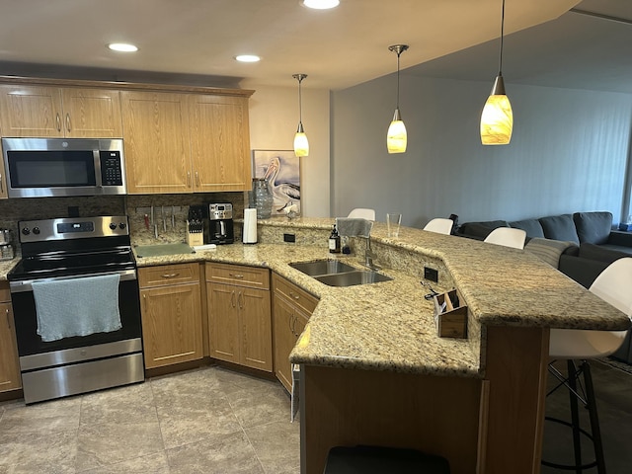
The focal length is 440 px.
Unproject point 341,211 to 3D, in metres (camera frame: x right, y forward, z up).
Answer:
(0.28, 4.90, 0.28)

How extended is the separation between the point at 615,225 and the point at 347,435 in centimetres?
771

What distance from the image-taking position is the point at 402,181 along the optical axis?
5.31 meters

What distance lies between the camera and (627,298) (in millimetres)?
1828

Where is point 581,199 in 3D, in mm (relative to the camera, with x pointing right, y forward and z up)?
(4162, 6898, 581)

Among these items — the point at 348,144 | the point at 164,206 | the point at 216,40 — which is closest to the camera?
the point at 216,40

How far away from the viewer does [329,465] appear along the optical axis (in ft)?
4.44

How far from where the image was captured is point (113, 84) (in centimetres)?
324

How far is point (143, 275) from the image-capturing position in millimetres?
3154

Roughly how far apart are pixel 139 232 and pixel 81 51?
1.47 m

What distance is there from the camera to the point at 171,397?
3035mm

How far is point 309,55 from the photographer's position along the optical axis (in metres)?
2.96

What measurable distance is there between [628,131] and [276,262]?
707cm

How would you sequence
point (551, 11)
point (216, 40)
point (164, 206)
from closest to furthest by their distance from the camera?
point (551, 11), point (216, 40), point (164, 206)

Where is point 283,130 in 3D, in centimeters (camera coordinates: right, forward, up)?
(-31, 420, 101)

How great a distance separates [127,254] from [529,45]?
12.6 feet

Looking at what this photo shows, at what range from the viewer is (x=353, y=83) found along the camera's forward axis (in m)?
4.02

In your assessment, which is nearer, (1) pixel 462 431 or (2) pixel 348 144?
(1) pixel 462 431

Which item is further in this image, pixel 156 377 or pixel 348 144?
pixel 348 144

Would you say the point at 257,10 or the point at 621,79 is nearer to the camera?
the point at 257,10

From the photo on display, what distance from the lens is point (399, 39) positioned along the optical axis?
2.58 m

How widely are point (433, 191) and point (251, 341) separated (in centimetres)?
333

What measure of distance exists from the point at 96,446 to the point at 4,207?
1.95m
